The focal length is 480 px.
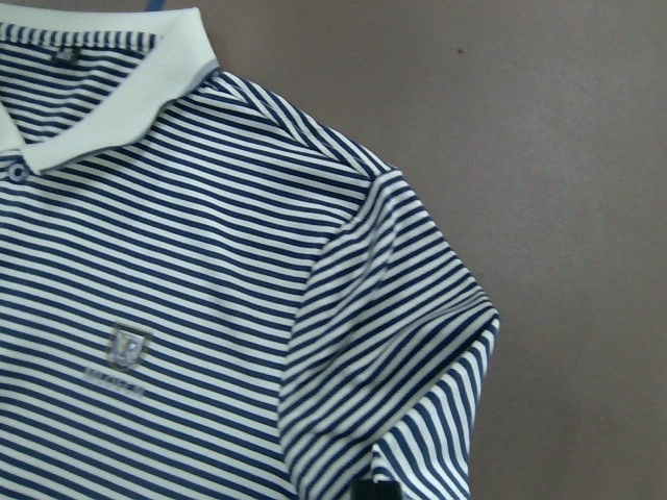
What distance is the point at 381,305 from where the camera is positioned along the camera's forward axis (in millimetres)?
226

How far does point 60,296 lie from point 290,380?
0.413 feet

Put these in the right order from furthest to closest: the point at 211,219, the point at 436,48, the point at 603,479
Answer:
1. the point at 436,48
2. the point at 211,219
3. the point at 603,479

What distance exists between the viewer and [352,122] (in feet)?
0.871

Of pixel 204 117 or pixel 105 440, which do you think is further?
pixel 204 117

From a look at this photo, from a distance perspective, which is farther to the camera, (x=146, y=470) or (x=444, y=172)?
(x=444, y=172)

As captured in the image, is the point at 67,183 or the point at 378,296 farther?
the point at 67,183

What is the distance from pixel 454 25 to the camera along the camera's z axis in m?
0.276

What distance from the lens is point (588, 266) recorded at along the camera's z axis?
234 mm

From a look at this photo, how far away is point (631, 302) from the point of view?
228 mm

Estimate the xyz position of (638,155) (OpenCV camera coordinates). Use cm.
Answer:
(15.6, -4.8, 24.7)

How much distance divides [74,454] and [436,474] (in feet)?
0.540

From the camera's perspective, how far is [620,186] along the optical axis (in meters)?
0.243

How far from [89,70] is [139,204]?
93 millimetres

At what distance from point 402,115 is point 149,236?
15.0cm

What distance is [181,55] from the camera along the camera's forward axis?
0.893ft

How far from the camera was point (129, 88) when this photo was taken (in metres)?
0.273

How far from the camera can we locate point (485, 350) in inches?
7.84

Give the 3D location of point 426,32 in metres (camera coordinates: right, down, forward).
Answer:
(0.053, -0.124, 0.277)

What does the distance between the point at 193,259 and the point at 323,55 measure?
0.452ft

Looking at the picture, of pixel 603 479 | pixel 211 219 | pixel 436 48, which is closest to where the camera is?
pixel 603 479

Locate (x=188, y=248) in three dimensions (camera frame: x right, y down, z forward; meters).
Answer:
(-0.076, 0.000, 0.249)

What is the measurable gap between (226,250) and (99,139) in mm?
96
